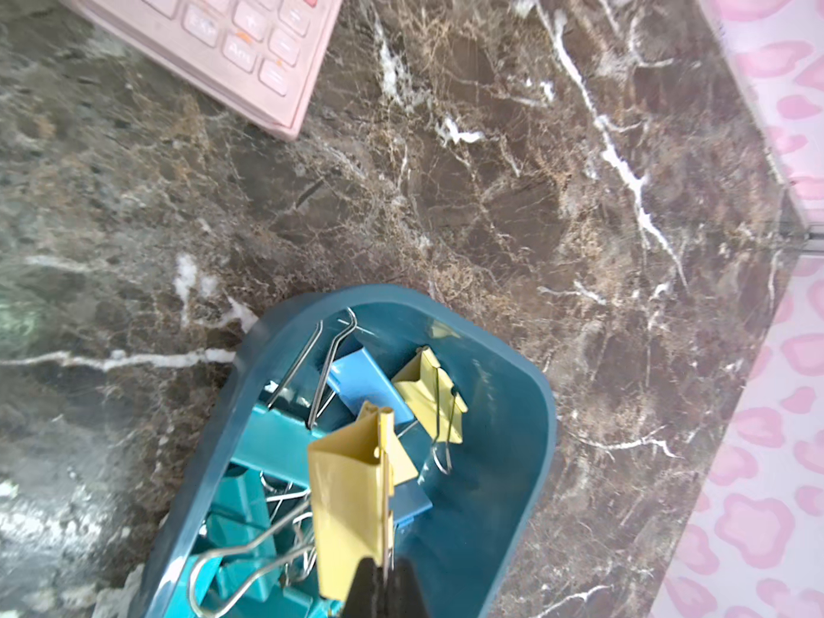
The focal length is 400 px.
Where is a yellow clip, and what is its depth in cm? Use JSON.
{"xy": [423, 382], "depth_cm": 20.7}
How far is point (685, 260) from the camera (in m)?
0.35
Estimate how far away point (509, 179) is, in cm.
23.1
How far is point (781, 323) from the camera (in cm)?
56.1
